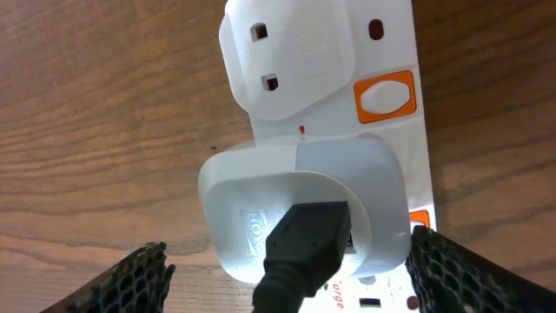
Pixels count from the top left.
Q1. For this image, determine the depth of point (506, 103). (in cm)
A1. 10.8cm.

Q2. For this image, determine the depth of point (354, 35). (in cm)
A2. 9.5cm.

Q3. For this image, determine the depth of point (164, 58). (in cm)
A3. 14.7cm.

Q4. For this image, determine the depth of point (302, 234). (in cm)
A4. 6.2cm.

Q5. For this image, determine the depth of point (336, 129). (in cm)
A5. 10.5cm.

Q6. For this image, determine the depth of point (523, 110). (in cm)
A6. 10.8cm.

